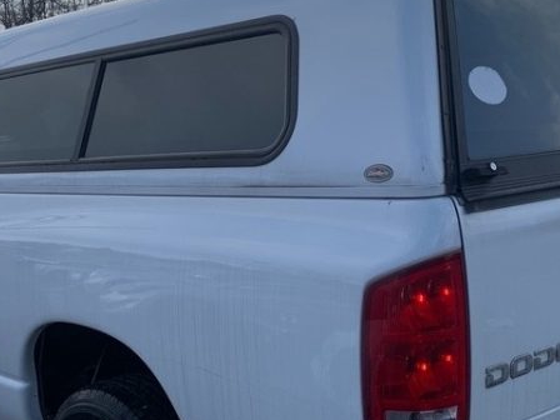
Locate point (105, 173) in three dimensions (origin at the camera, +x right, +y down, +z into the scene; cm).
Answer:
(-59, -12, 312)

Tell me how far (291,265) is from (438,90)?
574 millimetres

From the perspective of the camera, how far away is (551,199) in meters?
2.47

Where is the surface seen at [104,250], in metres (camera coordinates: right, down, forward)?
(-0.55, 0.13, 2.87)

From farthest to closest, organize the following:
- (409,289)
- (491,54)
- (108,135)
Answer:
1. (108,135)
2. (491,54)
3. (409,289)

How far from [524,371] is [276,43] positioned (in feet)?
3.75

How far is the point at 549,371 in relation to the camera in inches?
95.6

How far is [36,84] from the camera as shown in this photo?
363 cm

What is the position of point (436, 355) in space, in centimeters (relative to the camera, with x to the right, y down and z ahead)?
(37, 35, 219)

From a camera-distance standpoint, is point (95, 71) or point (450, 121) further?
point (95, 71)

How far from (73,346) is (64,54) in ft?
3.60

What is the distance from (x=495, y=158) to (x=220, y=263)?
2.57ft

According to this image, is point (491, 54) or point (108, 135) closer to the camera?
point (491, 54)

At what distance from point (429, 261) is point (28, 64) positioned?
7.05 ft

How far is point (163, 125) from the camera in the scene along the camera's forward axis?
3.00 metres

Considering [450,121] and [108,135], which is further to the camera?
[108,135]

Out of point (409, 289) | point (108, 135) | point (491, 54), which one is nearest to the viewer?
point (409, 289)

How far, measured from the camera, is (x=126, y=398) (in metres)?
2.85

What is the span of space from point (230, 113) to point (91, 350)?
3.84ft

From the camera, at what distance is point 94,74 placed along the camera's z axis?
333cm

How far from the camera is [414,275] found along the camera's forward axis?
2144 millimetres

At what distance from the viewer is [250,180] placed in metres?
2.61

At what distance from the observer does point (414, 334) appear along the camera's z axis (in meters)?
2.16
